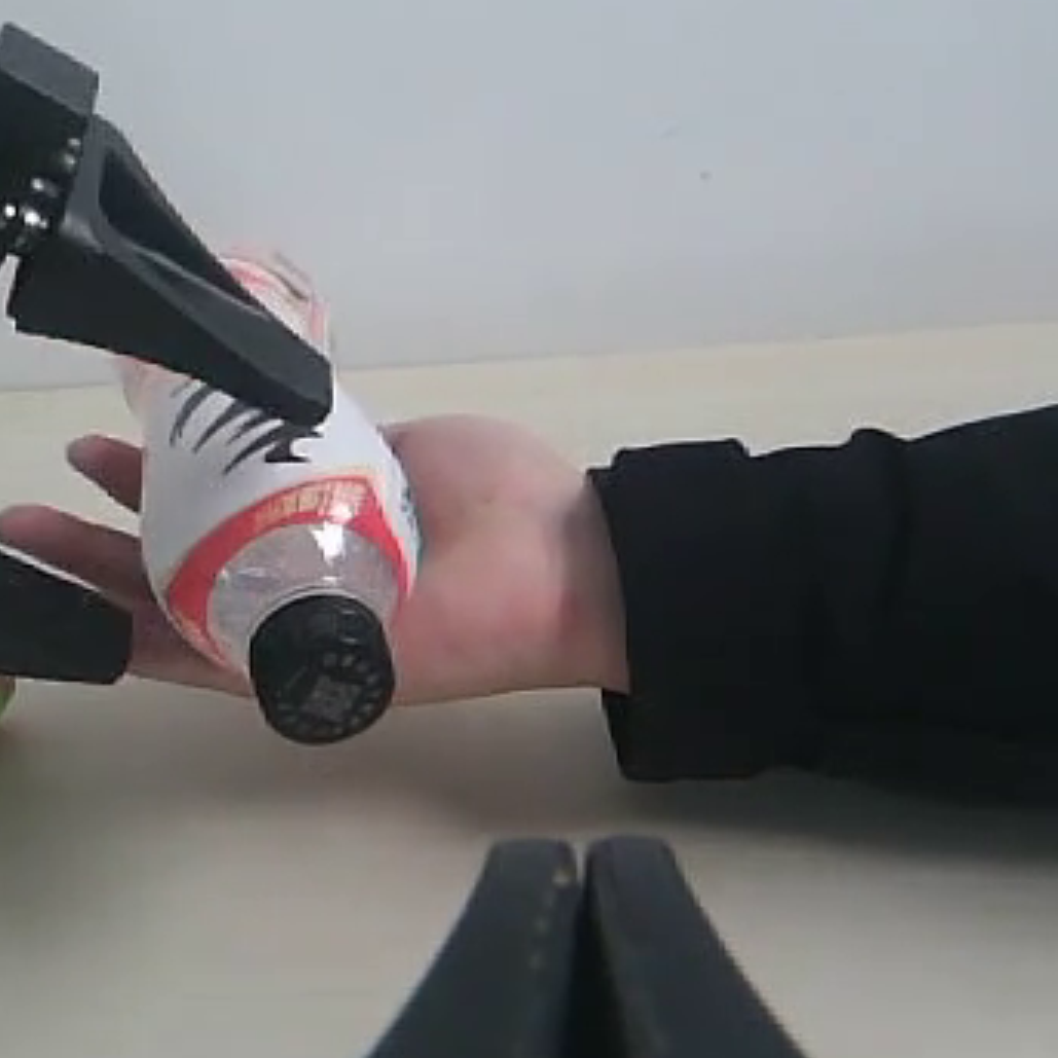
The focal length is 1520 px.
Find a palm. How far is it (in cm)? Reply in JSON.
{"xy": [488, 556], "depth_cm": 37.4}
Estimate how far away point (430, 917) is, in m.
0.393
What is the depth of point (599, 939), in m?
0.098
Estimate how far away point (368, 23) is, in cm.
62.4
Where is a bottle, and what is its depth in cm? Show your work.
Position in the image: (276, 507)
Edge pixels: (265, 414), (302, 742)
Size in the image = √((302 − 265)² + (742 − 414)²) = 330 px
Actual size ≈ 6.8 cm
Distance from the camera = focal length × actual size ÷ size in the image = 1520 × 6.8 ÷ 330 = 31.3 cm
